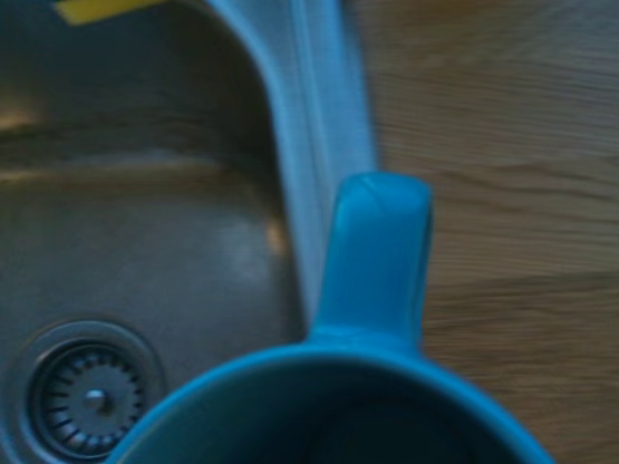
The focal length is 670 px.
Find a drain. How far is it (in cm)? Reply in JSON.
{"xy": [87, 402], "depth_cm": 28.7}
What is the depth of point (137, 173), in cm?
30.8
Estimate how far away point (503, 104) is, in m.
0.318
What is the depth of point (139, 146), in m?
0.306
